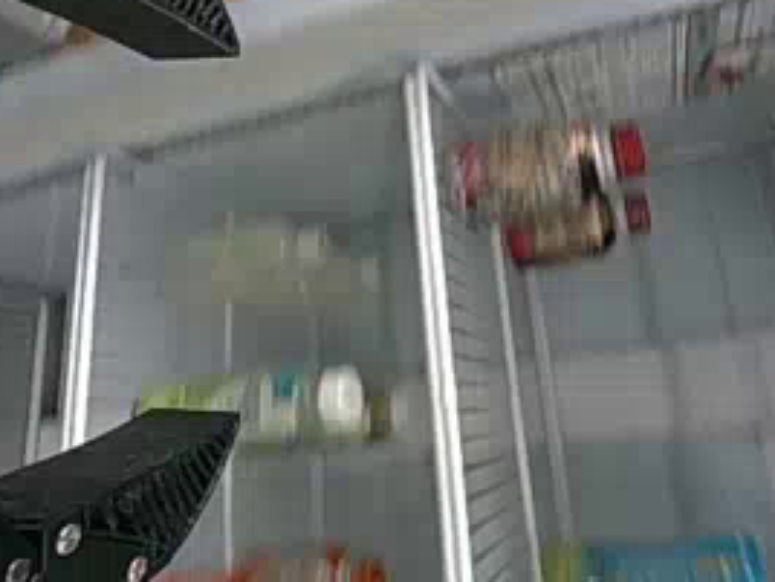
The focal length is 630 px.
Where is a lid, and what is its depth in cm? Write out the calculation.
Position in the image: (339, 389)
Endpoints: (341, 366), (341, 429)
Span in the image = 429 - 366 = 63 px
True span ≈ 4.6 cm
Depth = focal length * true span / span in the image = 630 * 4.6 / 63 = 46.0 cm
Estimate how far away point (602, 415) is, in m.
0.65
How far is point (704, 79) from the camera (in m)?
0.51
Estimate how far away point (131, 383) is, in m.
0.49
